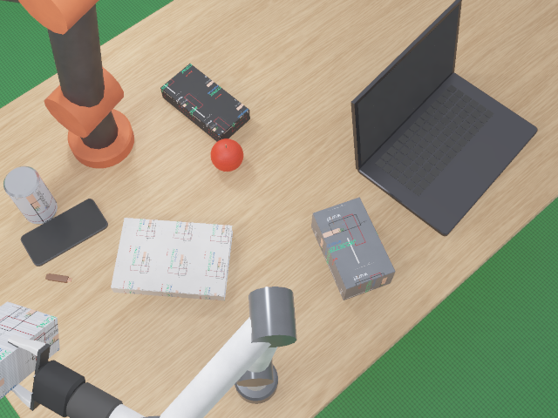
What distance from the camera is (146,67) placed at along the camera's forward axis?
1531 millimetres

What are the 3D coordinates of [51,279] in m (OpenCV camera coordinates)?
(-0.428, 0.133, 1.307)

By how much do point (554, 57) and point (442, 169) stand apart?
15.94 inches

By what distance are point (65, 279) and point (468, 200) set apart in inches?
31.18

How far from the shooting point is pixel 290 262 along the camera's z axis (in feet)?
4.364

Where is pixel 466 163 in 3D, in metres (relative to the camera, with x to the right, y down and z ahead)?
(0.380, -0.093, 1.413)

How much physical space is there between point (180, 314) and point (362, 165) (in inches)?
18.36

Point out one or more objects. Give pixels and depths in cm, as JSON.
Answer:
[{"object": "can", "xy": [30, 194], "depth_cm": 126.2}, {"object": "book", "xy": [173, 259], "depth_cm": 130.4}]

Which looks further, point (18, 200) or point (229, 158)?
point (229, 158)

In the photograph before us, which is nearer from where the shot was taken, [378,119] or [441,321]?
[378,119]

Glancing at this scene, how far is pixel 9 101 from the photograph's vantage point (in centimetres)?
238.3

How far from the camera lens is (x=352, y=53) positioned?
5.084 ft

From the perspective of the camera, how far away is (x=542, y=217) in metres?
2.197

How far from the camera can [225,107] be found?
56.68 inches

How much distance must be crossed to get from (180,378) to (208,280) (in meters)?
0.181

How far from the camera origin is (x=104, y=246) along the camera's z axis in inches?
52.88

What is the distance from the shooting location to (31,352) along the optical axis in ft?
3.119

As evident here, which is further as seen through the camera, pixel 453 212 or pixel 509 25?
pixel 509 25
